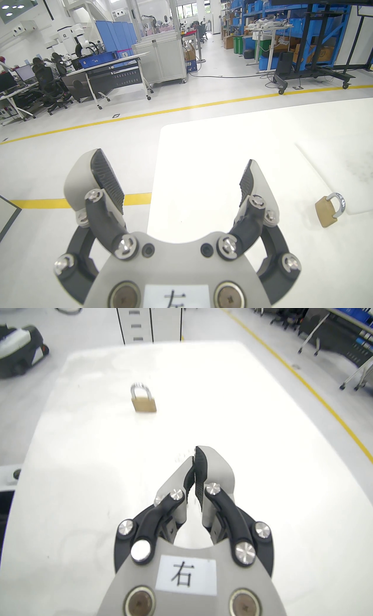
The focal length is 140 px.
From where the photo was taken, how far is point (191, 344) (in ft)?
1.505

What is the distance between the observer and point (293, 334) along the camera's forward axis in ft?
8.961

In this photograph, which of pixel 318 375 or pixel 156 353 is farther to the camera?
pixel 318 375

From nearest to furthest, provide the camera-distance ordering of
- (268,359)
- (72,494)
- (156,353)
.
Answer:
(72,494) < (156,353) < (268,359)

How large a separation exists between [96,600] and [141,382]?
1.372 ft

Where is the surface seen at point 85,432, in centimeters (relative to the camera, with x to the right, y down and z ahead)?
(-20.2, -6.0, 27.2)

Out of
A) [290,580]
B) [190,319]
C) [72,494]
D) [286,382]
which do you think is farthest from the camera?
[190,319]

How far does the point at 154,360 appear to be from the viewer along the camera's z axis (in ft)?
1.322

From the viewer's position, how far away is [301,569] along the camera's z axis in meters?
0.164

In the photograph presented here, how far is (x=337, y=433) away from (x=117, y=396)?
1931 millimetres

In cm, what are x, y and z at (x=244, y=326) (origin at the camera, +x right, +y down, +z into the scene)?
(123.9, -286.2, 265.1)

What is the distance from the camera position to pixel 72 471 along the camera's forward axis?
0.232m

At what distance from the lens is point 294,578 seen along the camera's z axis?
160 mm

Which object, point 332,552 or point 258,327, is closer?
point 332,552

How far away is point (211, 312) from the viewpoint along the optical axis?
305.1cm

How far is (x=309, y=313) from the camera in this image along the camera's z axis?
2.400 meters

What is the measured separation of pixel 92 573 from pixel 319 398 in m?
2.392

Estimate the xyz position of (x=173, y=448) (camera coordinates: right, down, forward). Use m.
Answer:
(-0.021, -0.025, 0.249)

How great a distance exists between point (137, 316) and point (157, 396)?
6.426 ft

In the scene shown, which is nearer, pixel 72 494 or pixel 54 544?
pixel 54 544

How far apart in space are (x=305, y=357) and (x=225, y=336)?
55.81 inches

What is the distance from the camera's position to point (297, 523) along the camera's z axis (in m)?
0.191

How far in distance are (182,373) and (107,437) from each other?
26.4 centimetres
